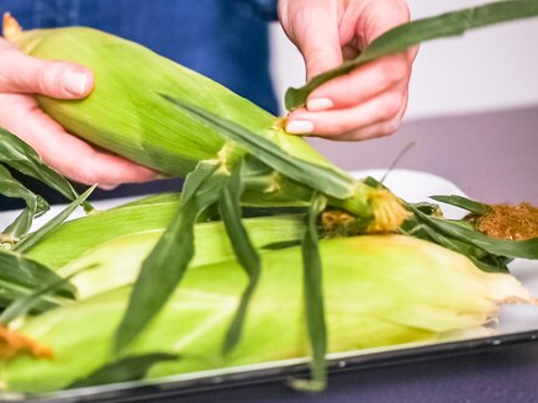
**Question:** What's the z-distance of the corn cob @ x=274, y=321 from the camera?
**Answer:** The camera is 30.9 inches from the corn cob @ x=274, y=321.

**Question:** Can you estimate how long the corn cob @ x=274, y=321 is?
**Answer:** Approximately 9.0 inches.

